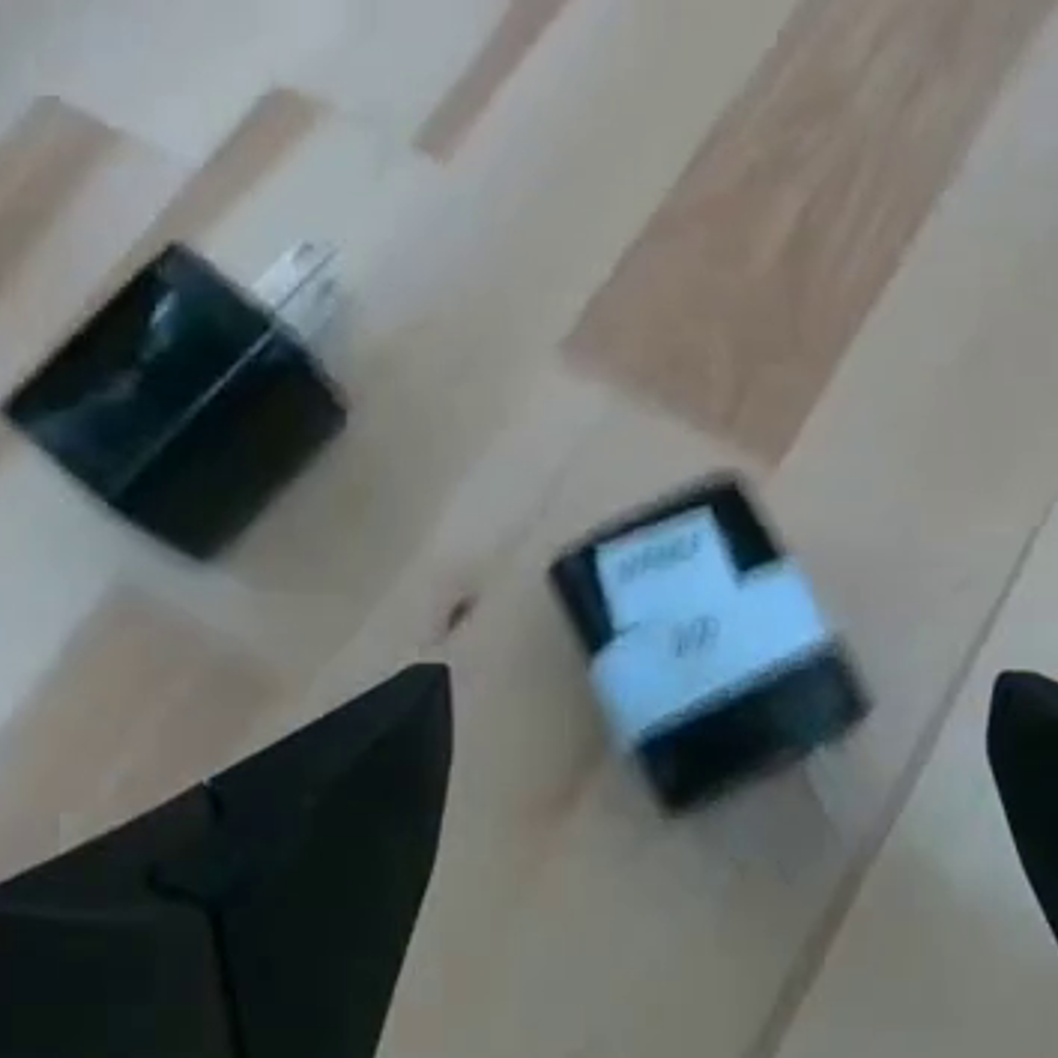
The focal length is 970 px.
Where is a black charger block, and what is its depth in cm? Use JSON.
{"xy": [186, 407], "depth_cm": 14.6}
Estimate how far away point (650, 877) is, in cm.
14.8
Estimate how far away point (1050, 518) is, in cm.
16.2
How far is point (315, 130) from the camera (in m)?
0.20
